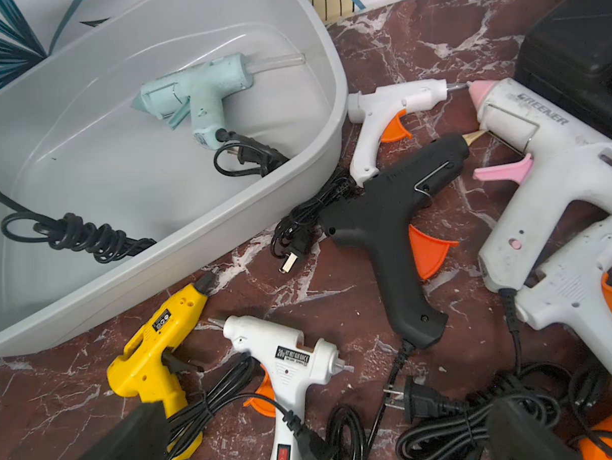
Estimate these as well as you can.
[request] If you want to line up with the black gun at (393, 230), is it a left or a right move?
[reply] Hmm, right.
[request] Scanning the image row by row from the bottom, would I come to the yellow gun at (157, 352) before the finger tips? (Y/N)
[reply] N.
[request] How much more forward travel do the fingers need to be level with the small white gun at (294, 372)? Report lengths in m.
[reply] Roughly 0.135 m ahead of the tips.
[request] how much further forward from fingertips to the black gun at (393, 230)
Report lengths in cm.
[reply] 19.3 cm more.
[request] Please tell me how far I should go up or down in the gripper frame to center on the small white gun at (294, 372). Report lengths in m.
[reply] Go 0.136 m down.
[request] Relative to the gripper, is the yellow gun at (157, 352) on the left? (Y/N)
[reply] Y
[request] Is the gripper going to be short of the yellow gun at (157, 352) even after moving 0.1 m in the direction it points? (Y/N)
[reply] Y
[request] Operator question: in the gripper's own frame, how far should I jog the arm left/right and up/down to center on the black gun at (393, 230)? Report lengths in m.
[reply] The in-plane displacement from the gripper axis to the black gun at (393, 230) amounts to 0.056 m right and 0.044 m down.
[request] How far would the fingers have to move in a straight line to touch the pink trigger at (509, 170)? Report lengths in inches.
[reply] Around 10.5 in, I'd say.
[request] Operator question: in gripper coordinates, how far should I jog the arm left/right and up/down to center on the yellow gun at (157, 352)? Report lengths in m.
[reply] It's 0.155 m left and 0.149 m down in the gripper's frame.
